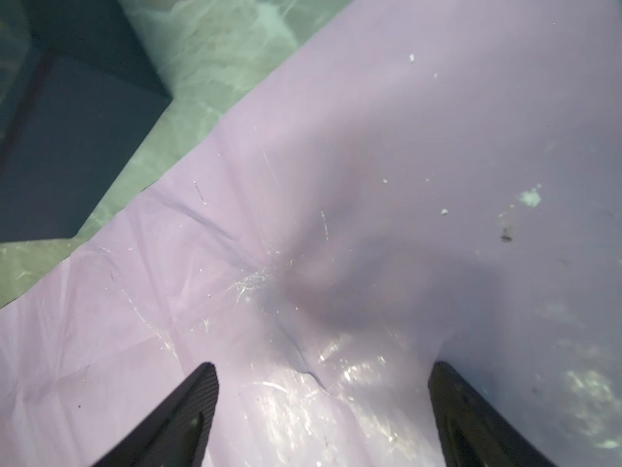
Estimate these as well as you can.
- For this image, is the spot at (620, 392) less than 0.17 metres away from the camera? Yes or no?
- yes
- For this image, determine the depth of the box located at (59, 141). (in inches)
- roughly 5.2 inches
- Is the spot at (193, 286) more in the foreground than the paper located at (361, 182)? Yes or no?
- no
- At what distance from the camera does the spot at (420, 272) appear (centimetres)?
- roughly 9.6 centimetres
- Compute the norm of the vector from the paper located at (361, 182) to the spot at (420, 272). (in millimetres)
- roughly 39 millimetres
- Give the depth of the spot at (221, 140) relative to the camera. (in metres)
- roughly 0.133 metres
